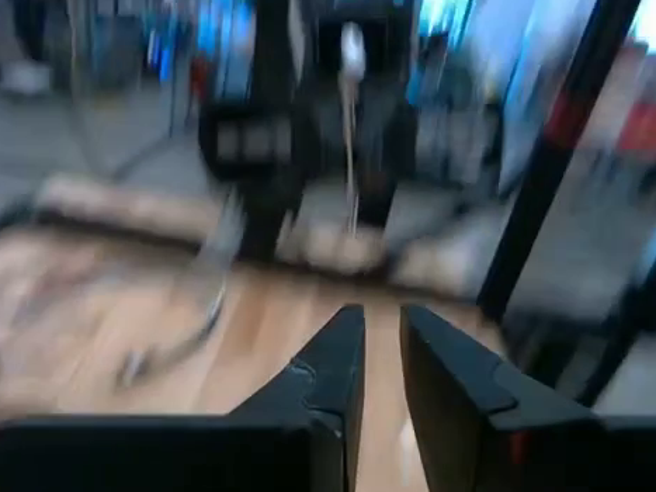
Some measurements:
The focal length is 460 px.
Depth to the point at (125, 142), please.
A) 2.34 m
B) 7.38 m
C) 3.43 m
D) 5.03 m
C
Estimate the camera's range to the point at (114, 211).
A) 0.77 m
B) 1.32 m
A
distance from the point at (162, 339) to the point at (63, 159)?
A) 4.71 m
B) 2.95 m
B
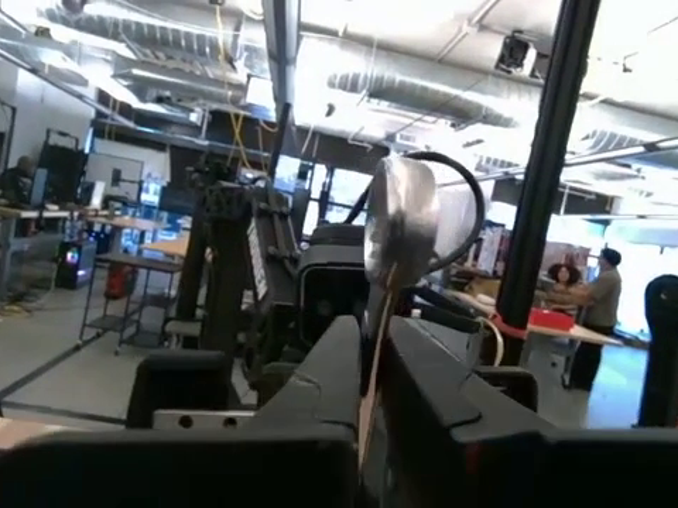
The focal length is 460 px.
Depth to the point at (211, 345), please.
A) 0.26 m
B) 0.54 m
B
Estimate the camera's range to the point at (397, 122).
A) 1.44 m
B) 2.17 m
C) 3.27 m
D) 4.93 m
D
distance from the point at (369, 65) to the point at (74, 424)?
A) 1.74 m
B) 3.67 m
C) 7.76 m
B
